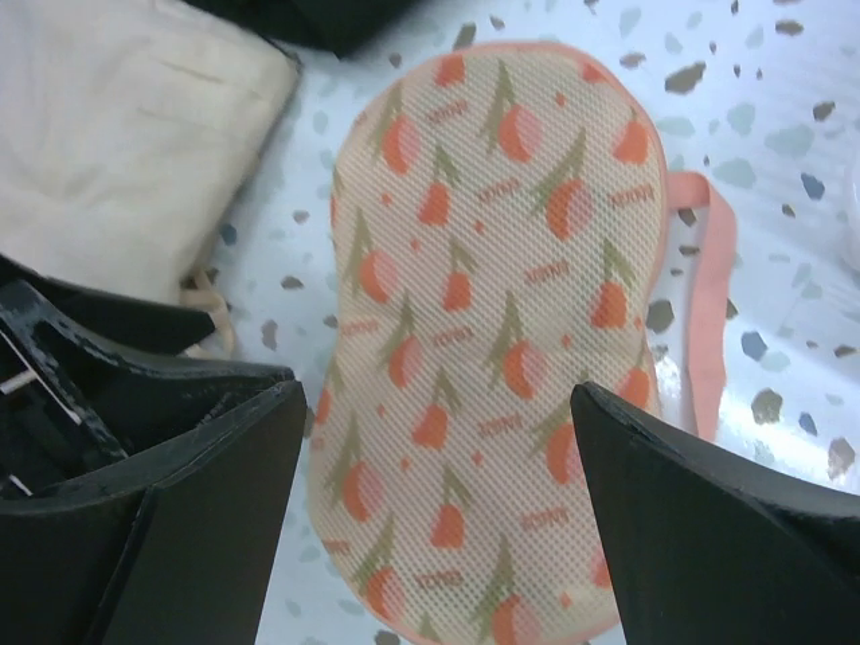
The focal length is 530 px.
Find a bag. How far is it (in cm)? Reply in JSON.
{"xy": [505, 191], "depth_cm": 26.5}
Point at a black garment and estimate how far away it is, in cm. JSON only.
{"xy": [332, 26], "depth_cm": 30.3}
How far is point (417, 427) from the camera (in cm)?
27.2
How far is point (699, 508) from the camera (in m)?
0.080
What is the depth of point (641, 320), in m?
0.254
